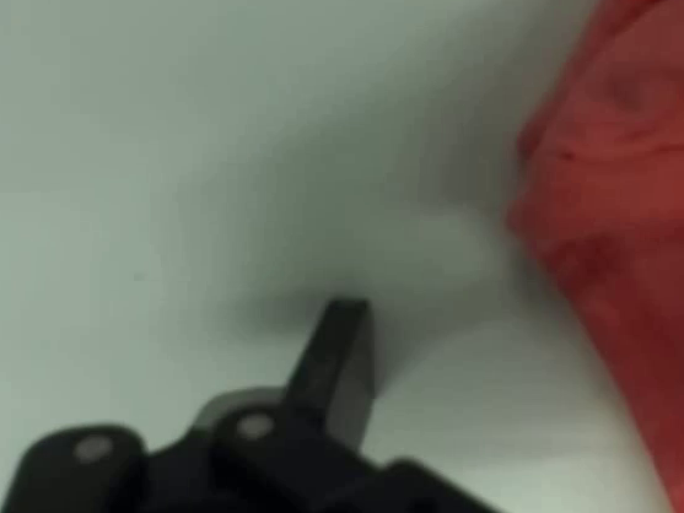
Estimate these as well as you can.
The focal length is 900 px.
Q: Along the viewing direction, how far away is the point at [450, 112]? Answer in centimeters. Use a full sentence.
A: The z-distance from the camera to the point at [450, 112] is 14.7 centimeters.
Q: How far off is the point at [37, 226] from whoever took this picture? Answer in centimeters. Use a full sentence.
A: The point at [37, 226] has a depth from the camera of 16.2 centimeters.
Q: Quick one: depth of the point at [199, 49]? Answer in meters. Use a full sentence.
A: From the viewpoint of this photo, the point at [199, 49] is 0.149 meters away.
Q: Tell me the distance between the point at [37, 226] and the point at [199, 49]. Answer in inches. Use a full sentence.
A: The direct distance between the point at [37, 226] and the point at [199, 49] works out to 1.7 inches.
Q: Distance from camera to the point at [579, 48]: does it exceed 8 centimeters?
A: Yes.
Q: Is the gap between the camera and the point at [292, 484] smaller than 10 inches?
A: Yes.
